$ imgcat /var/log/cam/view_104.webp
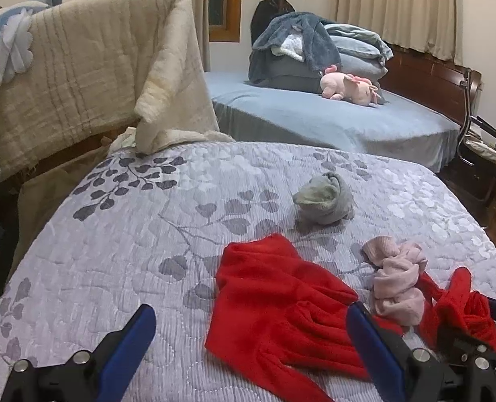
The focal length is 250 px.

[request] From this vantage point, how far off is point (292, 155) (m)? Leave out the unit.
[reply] 0.339
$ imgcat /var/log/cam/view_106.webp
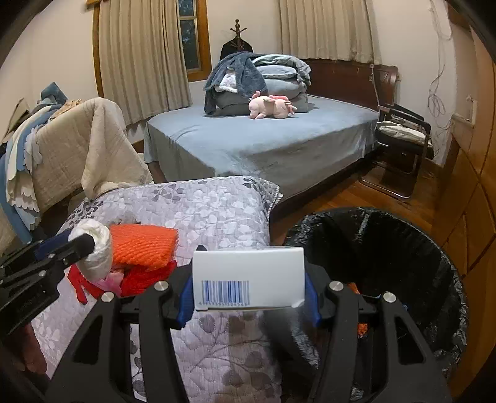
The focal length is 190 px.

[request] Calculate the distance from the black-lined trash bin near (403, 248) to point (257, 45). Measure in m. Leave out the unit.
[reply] 3.244
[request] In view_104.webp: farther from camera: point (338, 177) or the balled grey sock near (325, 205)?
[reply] point (338, 177)
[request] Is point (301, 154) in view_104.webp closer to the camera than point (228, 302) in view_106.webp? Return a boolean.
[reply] False
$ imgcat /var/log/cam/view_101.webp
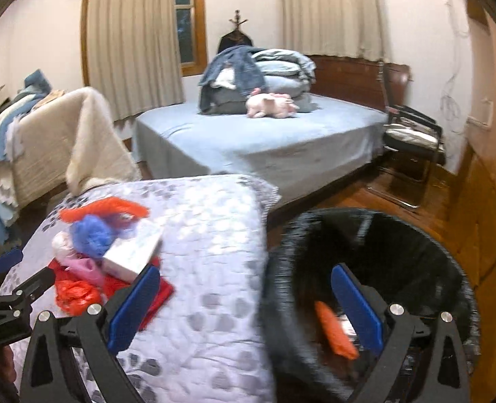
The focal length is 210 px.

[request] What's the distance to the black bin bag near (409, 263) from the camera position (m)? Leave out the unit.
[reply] 0.282
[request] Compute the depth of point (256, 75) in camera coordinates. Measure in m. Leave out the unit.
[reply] 1.234
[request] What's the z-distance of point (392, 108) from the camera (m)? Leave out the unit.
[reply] 0.960
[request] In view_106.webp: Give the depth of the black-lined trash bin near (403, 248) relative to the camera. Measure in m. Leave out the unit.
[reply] 0.271
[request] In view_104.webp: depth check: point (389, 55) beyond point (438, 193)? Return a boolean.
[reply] True
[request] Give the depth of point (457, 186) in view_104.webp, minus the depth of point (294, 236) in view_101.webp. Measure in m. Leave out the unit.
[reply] 1.207
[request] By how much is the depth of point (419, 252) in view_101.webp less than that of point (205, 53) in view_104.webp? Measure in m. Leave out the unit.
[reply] 1.885
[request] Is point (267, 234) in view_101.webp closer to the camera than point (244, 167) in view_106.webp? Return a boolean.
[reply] False
